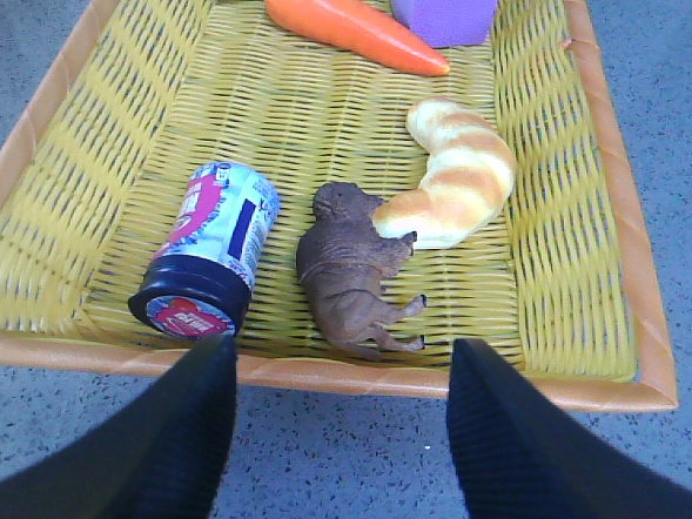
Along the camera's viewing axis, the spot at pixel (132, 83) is 13 inches out.
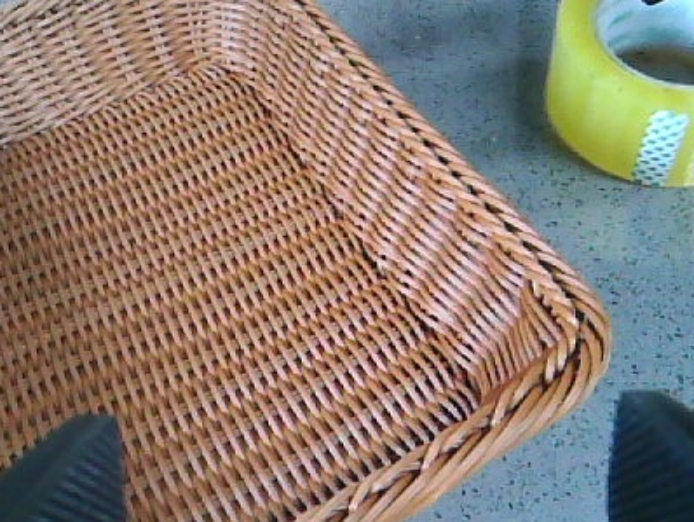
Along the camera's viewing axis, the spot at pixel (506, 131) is 17 inches out.
